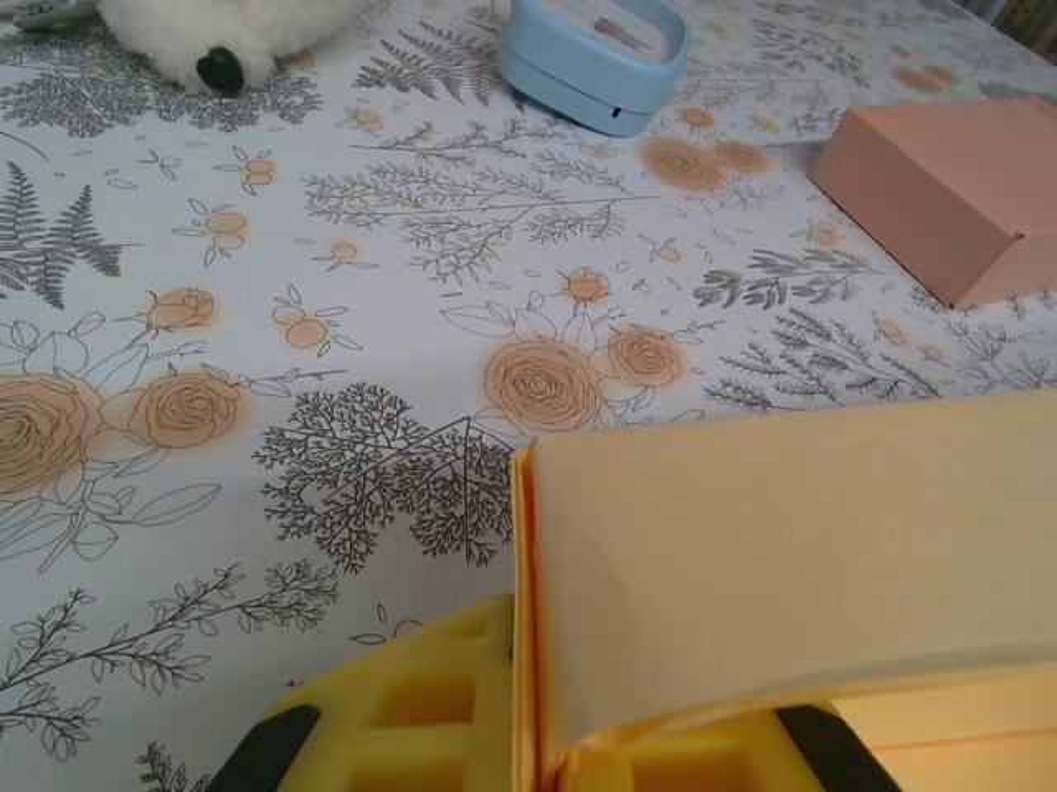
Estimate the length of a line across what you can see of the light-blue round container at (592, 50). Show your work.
True span ~ 9.0 cm
Edges: (499, 68), (684, 68)
Apparent span = 684 - 499 = 185 px
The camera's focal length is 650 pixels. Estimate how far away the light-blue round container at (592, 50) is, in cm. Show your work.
Distance from the camera = focal length * true span / apparent span = 650 * 9.0 / 185 = 31.6 cm
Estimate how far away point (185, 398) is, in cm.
18.2
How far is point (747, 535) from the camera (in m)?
0.07
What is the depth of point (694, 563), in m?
0.06
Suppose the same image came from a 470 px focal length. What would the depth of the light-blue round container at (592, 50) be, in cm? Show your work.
Distance from the camera = focal length * true span / apparent span = 470 * 9.0 / 185 = 22.9 cm
